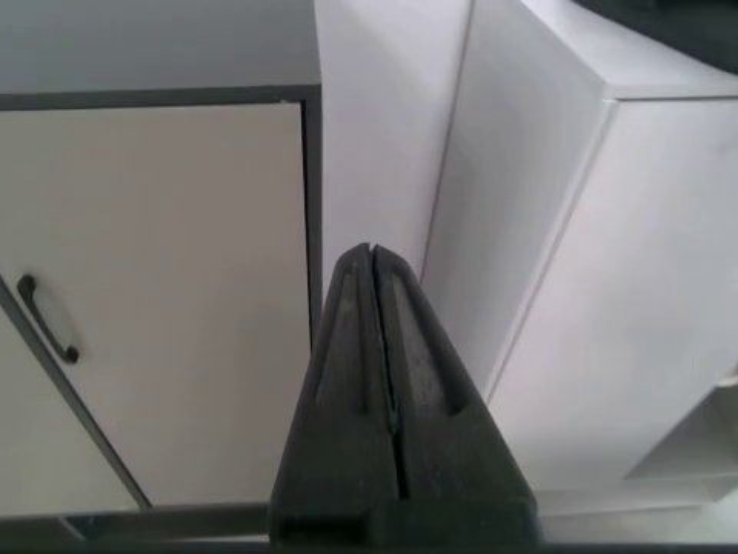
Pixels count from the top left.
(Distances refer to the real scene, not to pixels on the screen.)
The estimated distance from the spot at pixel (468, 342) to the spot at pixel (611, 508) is 52.2cm.
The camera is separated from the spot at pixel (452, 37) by 62.4cm.
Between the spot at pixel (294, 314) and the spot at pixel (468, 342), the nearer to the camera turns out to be the spot at pixel (294, 314).
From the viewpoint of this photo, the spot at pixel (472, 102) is 61.5cm away.
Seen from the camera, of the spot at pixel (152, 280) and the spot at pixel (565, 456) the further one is the spot at pixel (565, 456).
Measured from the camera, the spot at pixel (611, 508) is 92.9cm away.
